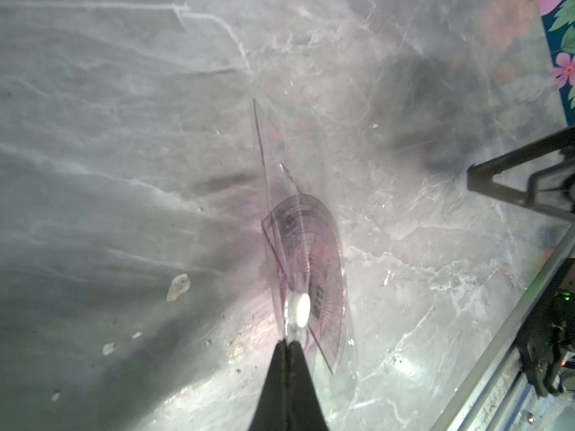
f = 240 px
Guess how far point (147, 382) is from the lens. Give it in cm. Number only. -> 11.2
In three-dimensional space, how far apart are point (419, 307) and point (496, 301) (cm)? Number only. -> 12.8
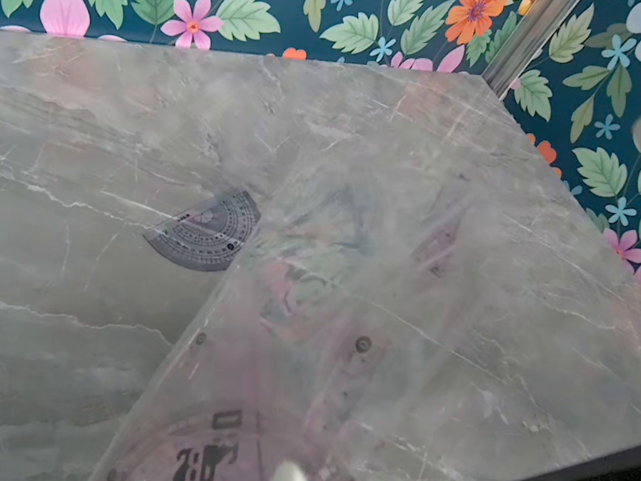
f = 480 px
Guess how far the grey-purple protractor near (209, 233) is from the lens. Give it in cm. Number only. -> 36.1
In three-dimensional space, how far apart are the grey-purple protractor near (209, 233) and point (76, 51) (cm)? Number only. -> 21.0
